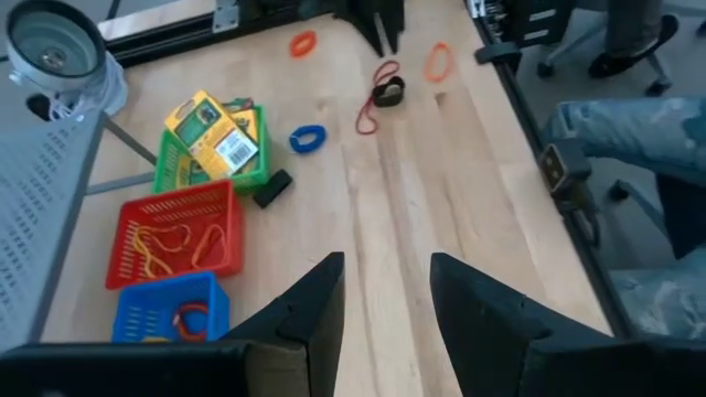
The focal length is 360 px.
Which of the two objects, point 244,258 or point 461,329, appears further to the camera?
point 244,258

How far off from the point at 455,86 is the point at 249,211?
0.334 m

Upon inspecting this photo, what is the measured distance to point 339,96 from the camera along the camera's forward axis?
1.776 ft

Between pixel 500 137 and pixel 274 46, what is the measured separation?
41.8 cm

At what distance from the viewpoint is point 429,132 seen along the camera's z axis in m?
0.478

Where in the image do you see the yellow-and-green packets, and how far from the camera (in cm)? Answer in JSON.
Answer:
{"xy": [215, 131], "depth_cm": 45.7}

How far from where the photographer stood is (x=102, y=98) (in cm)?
61.2

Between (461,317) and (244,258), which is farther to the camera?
(244,258)

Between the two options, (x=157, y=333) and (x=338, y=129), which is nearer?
(x=157, y=333)

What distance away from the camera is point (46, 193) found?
0.372 metres

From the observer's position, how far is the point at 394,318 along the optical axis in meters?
0.379

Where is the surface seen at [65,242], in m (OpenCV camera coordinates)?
(-0.283, 0.039, 0.344)

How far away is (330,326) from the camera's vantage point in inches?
3.08

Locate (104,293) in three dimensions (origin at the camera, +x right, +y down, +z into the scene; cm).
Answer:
(-33.1, 12.1, 46.4)

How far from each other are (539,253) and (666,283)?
25.5 centimetres

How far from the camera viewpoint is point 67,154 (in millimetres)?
394

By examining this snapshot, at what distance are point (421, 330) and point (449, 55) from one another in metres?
0.397

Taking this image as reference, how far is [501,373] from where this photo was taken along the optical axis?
0.216 ft
